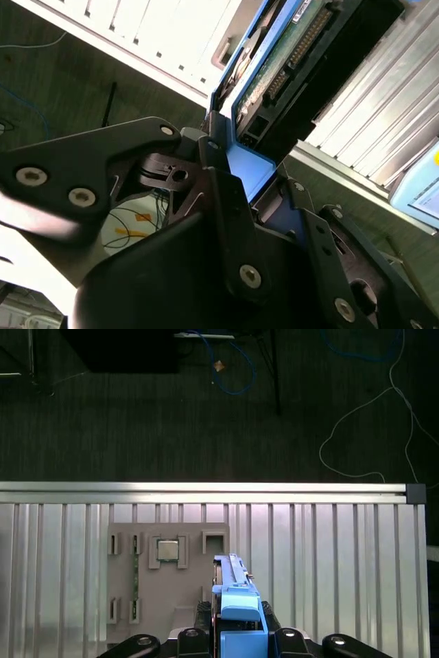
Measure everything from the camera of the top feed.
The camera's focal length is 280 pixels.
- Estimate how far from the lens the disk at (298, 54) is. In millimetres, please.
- roughly 112 mm
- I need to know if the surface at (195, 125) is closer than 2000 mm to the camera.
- yes
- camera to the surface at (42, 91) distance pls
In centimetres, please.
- roughly 136.1 cm
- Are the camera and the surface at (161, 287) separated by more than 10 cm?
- no
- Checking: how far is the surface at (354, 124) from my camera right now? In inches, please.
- roughly 18.8 in
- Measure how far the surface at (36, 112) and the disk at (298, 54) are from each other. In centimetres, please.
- roughly 165.2 cm
